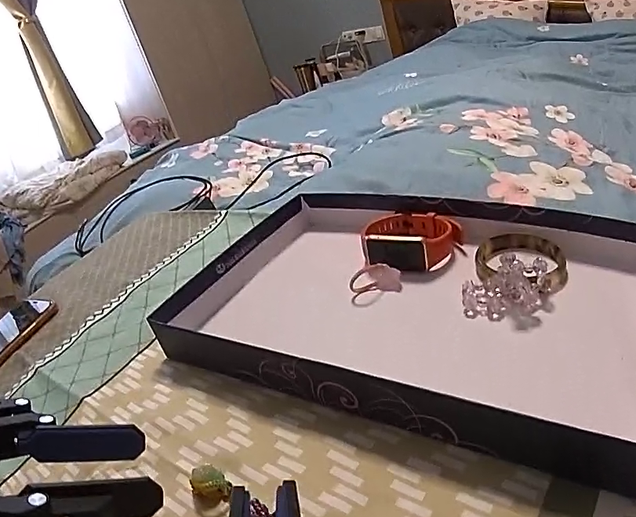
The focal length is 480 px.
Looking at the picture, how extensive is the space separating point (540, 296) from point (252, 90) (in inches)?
115.44

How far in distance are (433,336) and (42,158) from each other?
2.649 meters

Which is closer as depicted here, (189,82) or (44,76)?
(44,76)

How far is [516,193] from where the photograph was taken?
0.540m

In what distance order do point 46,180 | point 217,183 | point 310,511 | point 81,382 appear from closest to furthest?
1. point 310,511
2. point 81,382
3. point 217,183
4. point 46,180

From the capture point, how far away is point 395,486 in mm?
186

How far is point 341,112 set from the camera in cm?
124.5

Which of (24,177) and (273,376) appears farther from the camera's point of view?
(24,177)

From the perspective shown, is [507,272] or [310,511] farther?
[507,272]

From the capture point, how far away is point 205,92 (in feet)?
8.766

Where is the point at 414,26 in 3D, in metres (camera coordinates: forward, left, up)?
(2.201, -0.500, 1.191)

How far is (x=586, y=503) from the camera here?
0.155 m

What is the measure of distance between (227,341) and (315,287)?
0.329 feet

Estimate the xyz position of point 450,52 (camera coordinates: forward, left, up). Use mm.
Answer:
(1679, -509, 804)

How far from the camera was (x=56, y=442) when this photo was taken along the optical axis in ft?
0.601

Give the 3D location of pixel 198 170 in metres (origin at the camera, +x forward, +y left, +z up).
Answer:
(1.073, 0.266, 0.209)

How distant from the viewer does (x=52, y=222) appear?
6.664ft

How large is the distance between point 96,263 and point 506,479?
18.75 inches

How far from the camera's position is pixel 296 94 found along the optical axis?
3.002 m

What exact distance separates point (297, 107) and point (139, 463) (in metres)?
1.292

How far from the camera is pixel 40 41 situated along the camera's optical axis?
84.18 inches

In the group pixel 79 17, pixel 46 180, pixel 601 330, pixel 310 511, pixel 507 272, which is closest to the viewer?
pixel 310 511

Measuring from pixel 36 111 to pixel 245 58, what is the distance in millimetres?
1292
